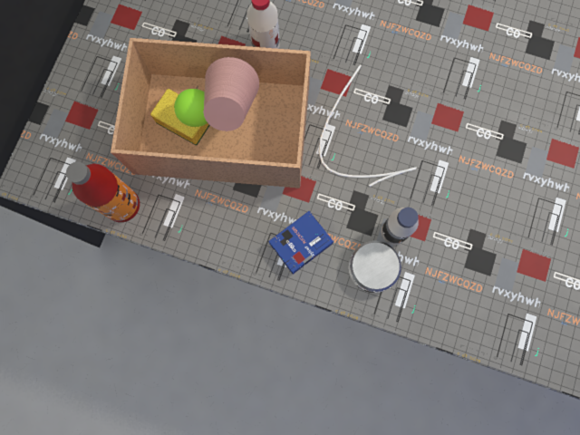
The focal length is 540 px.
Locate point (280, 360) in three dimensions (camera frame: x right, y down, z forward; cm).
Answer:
(-2.8, 42.3, 160.5)

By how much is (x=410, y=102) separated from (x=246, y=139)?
30.9 centimetres

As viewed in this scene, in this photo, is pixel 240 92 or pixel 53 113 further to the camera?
pixel 53 113

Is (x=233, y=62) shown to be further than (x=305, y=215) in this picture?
No

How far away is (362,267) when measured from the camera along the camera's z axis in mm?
894

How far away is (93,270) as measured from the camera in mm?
1671

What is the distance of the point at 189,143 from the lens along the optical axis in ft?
3.213

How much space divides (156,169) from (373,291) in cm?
42.0

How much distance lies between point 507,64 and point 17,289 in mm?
1493

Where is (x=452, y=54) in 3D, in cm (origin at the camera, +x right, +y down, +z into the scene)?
(30.3, -30.3, 101.0)

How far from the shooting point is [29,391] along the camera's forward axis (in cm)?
159.9

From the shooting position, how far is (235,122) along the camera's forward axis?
2.772 feet

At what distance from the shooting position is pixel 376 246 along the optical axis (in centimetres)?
90.1

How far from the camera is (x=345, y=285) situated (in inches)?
36.36

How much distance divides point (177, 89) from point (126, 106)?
0.137 metres

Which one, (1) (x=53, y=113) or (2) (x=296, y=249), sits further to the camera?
(1) (x=53, y=113)

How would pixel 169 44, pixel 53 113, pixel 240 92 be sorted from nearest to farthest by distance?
pixel 240 92, pixel 169 44, pixel 53 113

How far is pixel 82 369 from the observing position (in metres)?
1.610

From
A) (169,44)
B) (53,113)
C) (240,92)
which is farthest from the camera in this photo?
(53,113)

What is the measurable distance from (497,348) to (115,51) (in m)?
0.868

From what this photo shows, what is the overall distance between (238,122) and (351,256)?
0.956ft

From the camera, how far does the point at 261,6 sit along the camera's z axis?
2.881ft

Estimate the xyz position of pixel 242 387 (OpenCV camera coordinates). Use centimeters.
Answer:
(-14.0, 49.9, 159.0)
